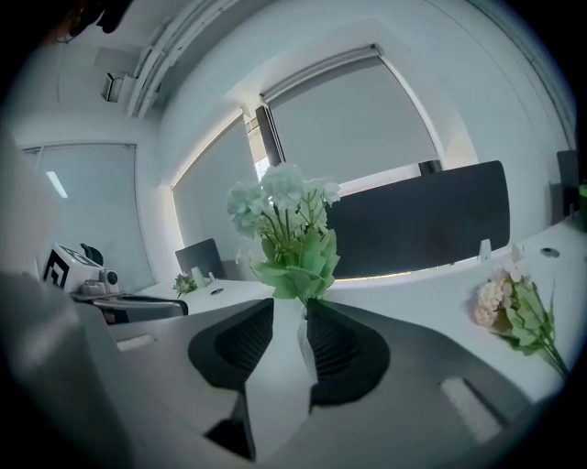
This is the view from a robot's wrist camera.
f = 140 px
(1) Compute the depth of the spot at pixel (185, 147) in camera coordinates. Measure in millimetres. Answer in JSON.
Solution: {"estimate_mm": 806}
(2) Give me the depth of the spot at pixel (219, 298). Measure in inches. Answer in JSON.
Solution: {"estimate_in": 20.2}
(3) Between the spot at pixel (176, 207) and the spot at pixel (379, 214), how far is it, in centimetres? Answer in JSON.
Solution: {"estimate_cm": 177.2}
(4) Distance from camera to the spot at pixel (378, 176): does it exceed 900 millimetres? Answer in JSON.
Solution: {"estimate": false}
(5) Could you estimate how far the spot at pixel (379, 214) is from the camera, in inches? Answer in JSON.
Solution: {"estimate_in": 11.9}
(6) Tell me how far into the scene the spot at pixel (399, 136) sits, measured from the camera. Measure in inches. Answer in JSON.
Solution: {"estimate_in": 16.4}
